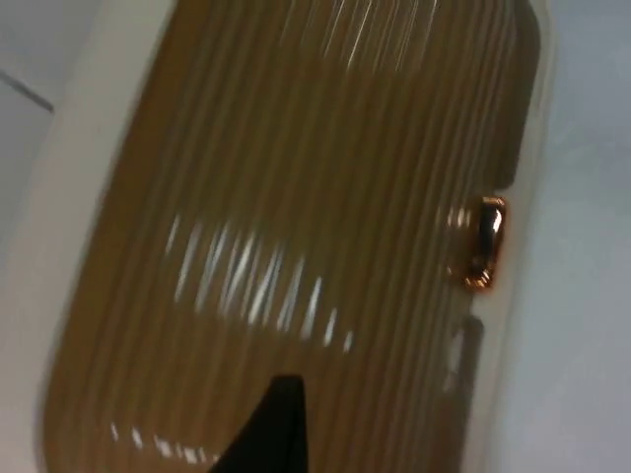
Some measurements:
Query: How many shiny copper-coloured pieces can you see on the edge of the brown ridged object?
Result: Just one
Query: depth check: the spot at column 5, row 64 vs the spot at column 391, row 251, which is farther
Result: the spot at column 5, row 64
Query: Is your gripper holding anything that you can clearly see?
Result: Nothing that can be clearly seen
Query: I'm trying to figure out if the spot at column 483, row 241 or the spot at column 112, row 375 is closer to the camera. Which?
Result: the spot at column 112, row 375
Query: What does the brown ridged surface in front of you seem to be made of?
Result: It seems to be made of smooth, glossy plastic.
